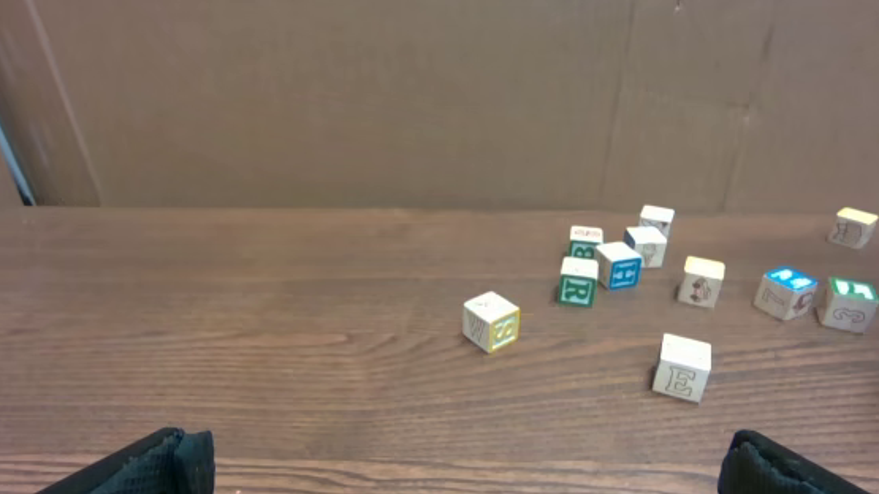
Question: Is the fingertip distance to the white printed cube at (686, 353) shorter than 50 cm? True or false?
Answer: true

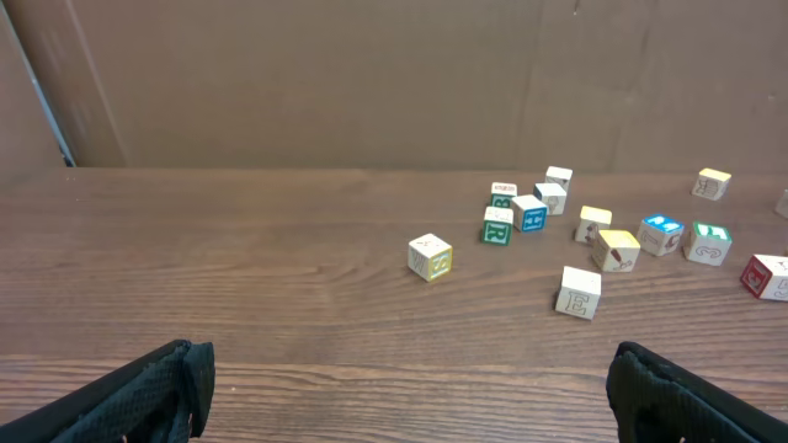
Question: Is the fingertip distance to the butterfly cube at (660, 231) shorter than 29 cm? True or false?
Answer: false

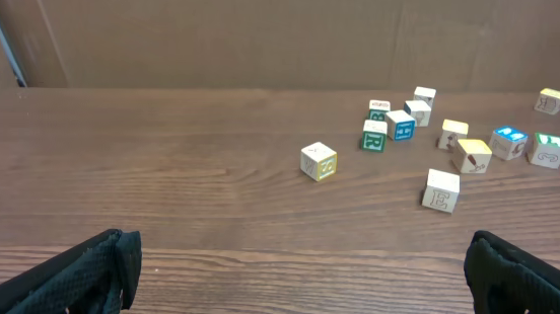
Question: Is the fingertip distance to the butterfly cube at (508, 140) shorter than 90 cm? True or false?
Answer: true

